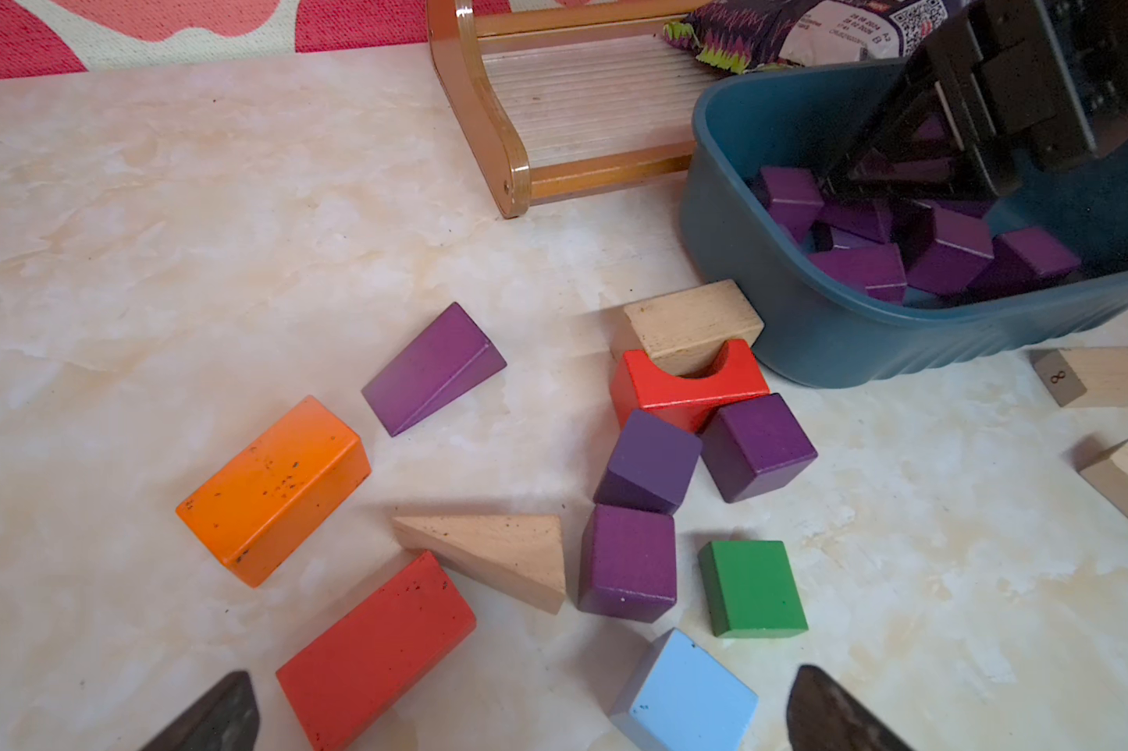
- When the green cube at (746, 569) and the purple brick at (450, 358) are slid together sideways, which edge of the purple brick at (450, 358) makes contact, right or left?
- Right
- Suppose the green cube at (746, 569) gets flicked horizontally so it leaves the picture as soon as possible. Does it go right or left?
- Right
